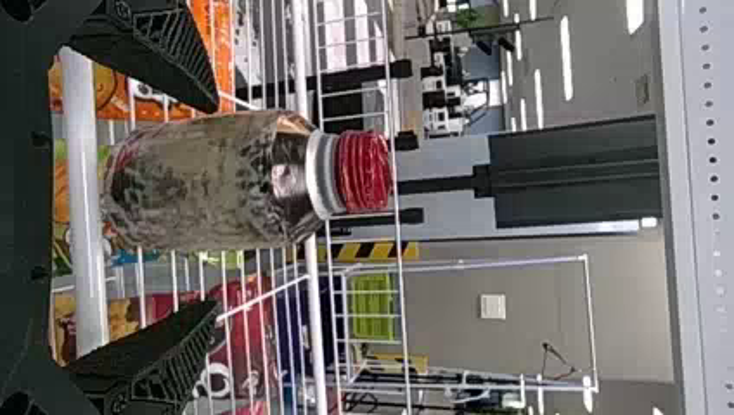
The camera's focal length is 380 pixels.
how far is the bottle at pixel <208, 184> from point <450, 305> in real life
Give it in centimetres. approx. 196.0 centimetres
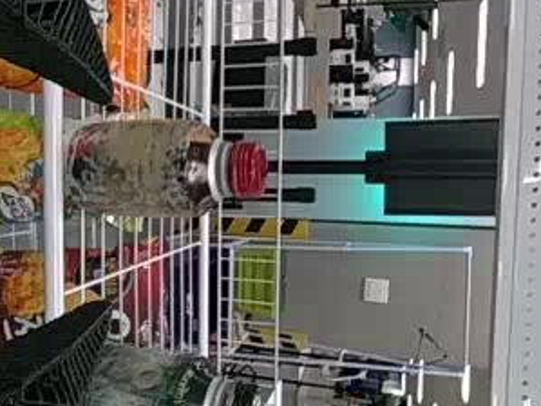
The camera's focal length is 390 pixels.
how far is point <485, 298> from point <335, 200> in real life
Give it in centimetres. approx. 89.2 centimetres
